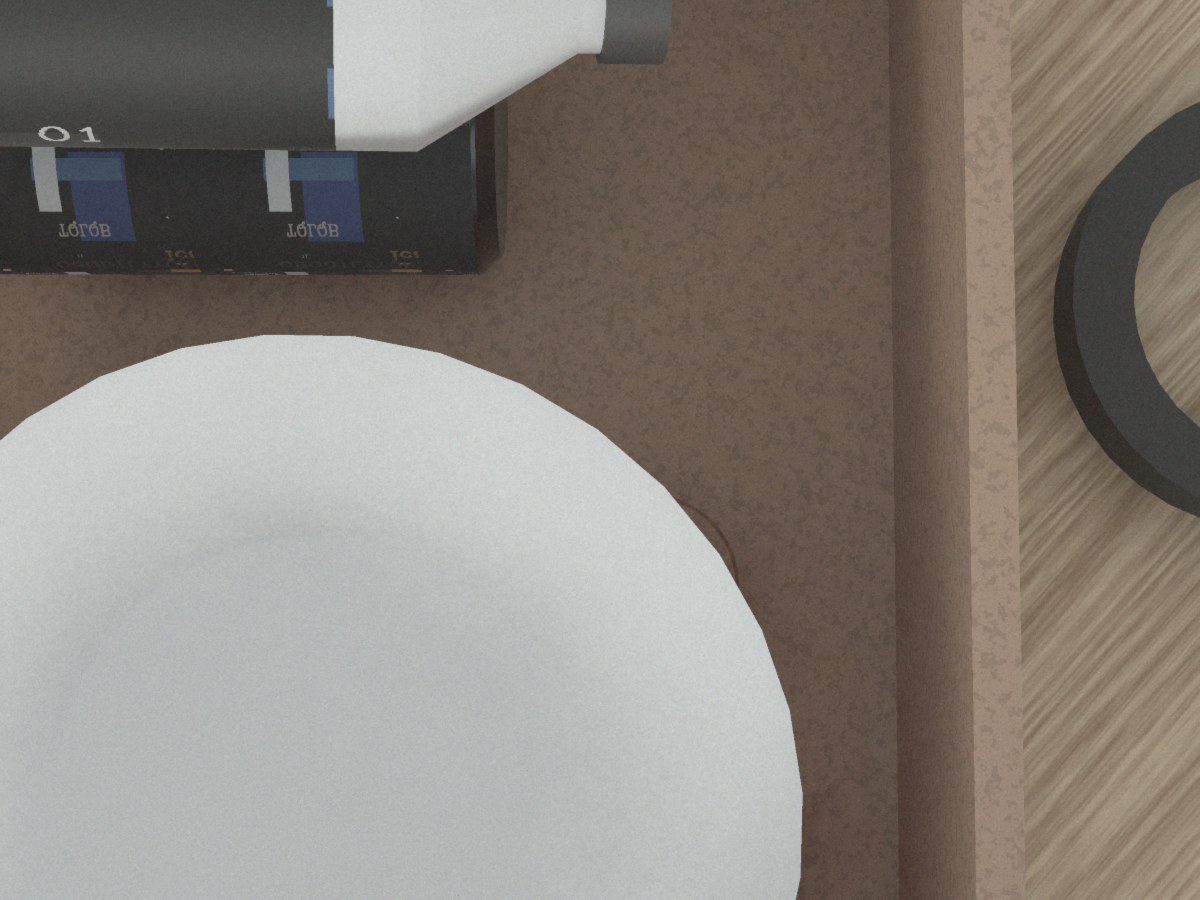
Prompt: Which is closer to where the photo was taken from, the point at 31,16 or the point at 733,393?
Response: The point at 31,16 sits closer.

Prompt: Which is closer to where the photo was taken from, the point at 338,74 or the point at 838,211?
Response: The point at 338,74 sits closer.

Prompt: Which is closer to where the photo was taken from, the point at 21,589 or the point at 766,588?
Response: The point at 21,589 sits closer.

